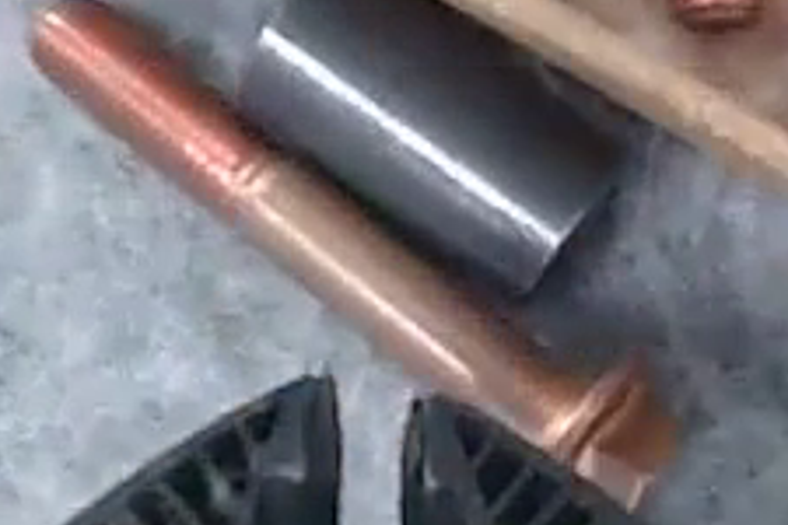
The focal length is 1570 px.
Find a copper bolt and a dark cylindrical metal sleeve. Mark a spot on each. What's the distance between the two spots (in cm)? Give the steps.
Copper bolt: pixel (604, 425), depth ≈ 14.6 cm
Dark cylindrical metal sleeve: pixel (376, 82), depth ≈ 14.8 cm
Difference across the image ≈ 3.8 cm
Depth difference = 14.8 - 14.6 = 0.2 cm
Distance = √(difference across the image² + depth difference²) = √(3.8² + 0.2²) = 3.8 cm
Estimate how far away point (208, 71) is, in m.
0.162
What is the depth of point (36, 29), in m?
0.159
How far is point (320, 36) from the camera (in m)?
0.149
